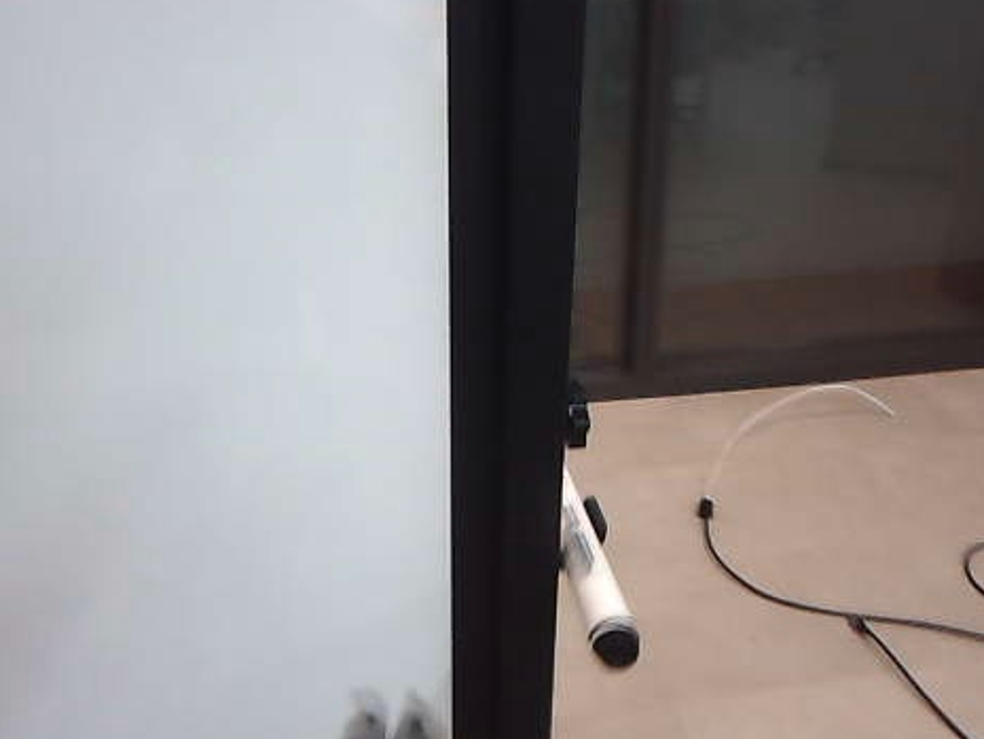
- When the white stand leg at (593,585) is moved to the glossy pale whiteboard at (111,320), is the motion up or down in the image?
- Up
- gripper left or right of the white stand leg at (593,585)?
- Left
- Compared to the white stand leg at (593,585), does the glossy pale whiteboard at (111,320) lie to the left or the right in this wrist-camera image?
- Left
